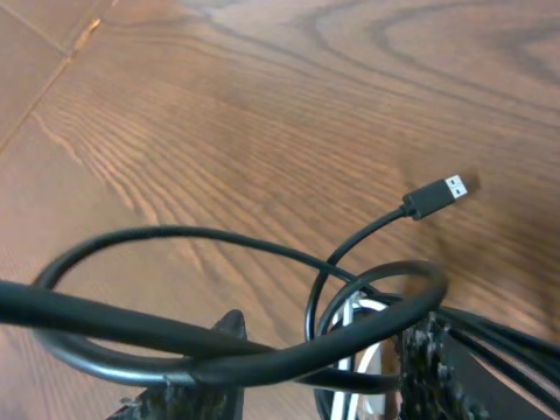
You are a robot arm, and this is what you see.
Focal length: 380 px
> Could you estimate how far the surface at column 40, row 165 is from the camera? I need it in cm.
58.1 cm
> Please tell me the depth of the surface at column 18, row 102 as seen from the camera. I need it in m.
0.692 m
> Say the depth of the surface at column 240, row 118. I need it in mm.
367 mm
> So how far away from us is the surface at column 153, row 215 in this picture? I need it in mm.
378 mm
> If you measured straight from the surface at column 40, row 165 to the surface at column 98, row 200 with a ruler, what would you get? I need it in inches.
8.0 in
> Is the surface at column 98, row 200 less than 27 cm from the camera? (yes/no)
No
